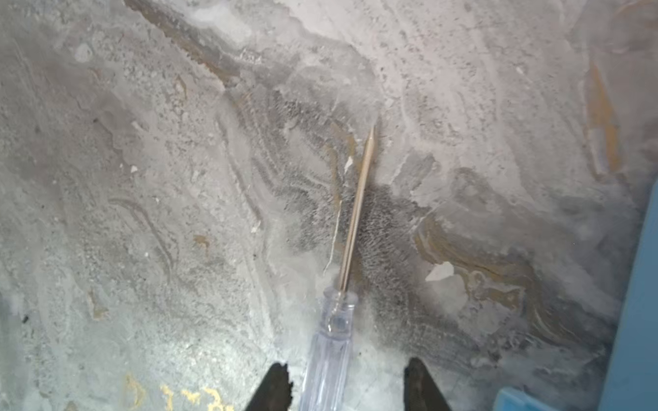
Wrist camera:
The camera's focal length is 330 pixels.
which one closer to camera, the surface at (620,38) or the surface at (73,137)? surface at (620,38)
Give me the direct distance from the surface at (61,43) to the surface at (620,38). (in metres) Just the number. 0.285
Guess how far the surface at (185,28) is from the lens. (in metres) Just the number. 0.175
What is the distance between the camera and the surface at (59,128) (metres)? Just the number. 0.182
